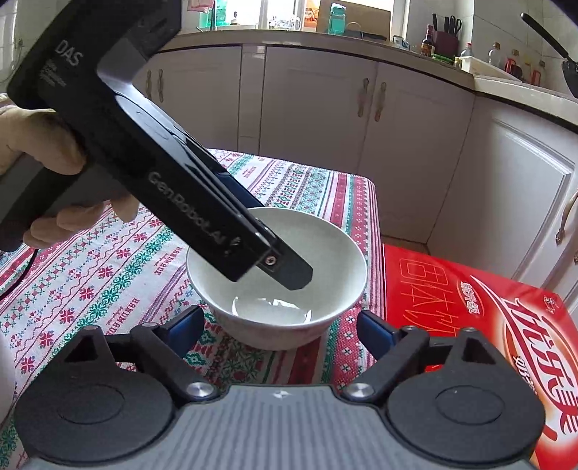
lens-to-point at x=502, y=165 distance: 57.1 cm
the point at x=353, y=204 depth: 34.4 cm
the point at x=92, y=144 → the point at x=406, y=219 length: 112.0 cm
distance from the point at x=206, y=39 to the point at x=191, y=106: 27.9 cm
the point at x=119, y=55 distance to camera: 8.9 cm
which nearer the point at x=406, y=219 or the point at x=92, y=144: The point at x=92, y=144
